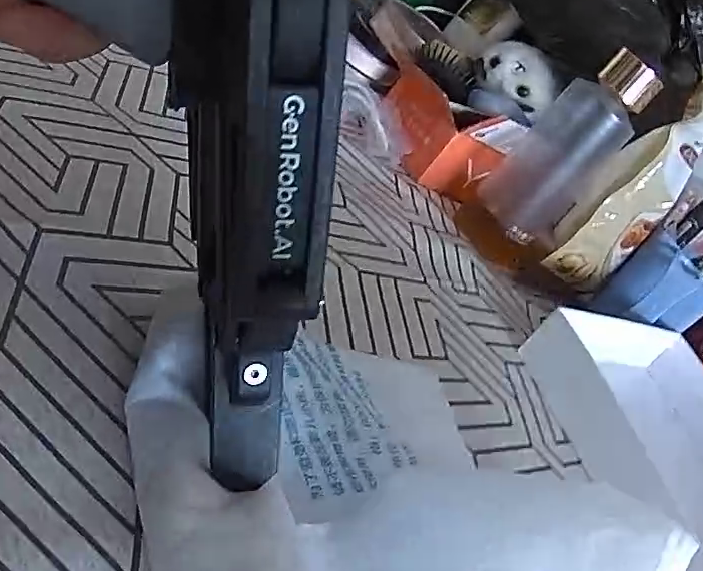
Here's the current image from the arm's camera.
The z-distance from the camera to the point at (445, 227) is 52.8 centimeters.
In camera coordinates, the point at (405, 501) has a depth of 22.2 centimeters.
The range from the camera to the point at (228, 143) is 14.8 centimeters.
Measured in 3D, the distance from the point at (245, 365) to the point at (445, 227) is 37.2 centimeters.
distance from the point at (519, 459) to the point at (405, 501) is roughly 15.9 centimeters
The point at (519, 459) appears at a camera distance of 36.4 centimeters.
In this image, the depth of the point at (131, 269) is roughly 28.0 centimeters.
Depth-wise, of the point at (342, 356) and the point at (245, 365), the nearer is the point at (245, 365).
